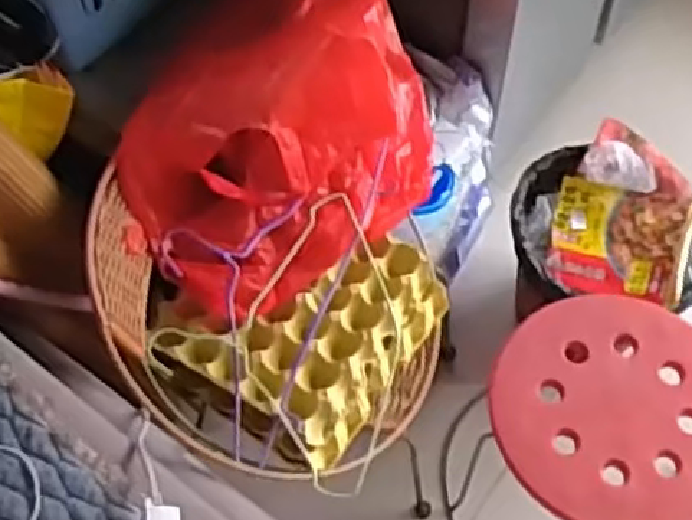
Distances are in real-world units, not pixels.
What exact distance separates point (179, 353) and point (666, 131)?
4.142 ft

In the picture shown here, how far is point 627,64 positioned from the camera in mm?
1927

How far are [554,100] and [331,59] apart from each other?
3.019 feet

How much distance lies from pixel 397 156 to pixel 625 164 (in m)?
0.38

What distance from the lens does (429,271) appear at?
1.28m

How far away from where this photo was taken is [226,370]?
1157mm

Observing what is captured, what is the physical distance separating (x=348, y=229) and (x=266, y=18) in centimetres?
29.2

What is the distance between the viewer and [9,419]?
918mm

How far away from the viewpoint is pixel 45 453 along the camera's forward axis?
2.974 ft

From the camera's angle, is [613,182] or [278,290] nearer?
[278,290]

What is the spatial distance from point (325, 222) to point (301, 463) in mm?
296

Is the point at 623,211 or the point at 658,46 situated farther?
the point at 658,46

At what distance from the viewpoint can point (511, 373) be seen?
48.10 inches

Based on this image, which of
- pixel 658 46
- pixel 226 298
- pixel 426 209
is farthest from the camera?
pixel 658 46

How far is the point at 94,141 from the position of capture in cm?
122.0

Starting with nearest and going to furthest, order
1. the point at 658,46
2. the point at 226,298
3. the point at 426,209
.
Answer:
the point at 226,298, the point at 426,209, the point at 658,46

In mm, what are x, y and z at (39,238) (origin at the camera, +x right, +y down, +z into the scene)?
(-364, -26, 1142)

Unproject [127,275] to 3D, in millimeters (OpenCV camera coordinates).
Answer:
(-253, 18, 1112)

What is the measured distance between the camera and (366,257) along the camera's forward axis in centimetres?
122.3

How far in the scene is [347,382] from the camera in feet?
3.84

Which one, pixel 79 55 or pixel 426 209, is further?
pixel 426 209

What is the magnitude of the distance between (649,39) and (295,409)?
4.058 feet

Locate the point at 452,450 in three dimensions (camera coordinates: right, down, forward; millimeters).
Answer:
(164, 290, 1483)
